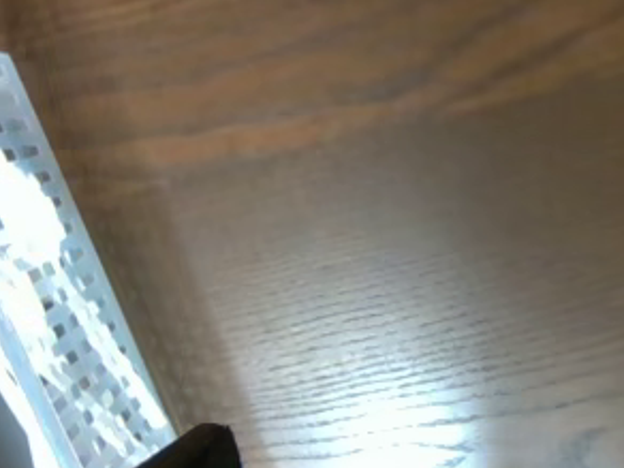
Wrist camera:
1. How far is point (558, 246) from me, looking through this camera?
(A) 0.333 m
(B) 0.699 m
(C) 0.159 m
(A)
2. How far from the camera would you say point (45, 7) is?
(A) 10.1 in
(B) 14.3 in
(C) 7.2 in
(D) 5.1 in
(B)
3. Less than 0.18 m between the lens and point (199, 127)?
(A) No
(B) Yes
(A)
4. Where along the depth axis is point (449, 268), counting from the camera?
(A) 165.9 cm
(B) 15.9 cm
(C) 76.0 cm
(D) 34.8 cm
(D)
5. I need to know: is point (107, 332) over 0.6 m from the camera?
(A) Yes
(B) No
(B)
